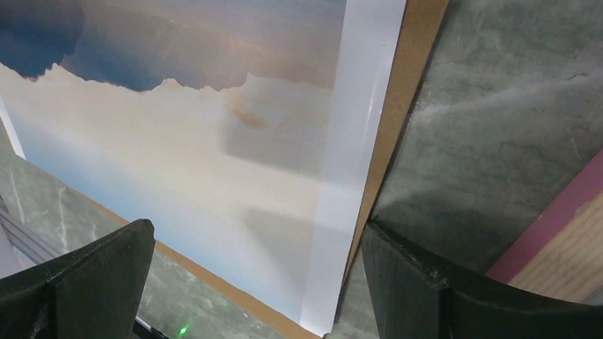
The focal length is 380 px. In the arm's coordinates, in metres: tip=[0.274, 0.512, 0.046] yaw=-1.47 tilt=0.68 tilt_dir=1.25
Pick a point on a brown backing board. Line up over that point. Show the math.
Brown backing board: pixel (400, 103)
Where the gripper would land: (291, 197)
Offset right in the picture ≈ 0.038 m
Offset up in the picture ≈ 0.052 m
Picture right, in the arm's axes = (cos(yaw), sin(yaw)) = (cos(-1.47), sin(-1.47)) = (0.101, -0.995)
Picture up, in the arm's axes = (-sin(yaw), cos(yaw)) = (0.995, 0.101)
Move = offset right × picture right + offset up × picture up = 0.038 × (0.101, -0.995) + 0.052 × (0.995, 0.101) = (0.056, -0.033) m
New position = tip + move = (0.274, 0.512) + (0.056, -0.033) = (0.330, 0.479) m
Length of the move = √(0.056² + (-0.033)²) = 0.065 m
Lined up before moving (within 0.02 m)? 0.065 ≥ 0.02, so no
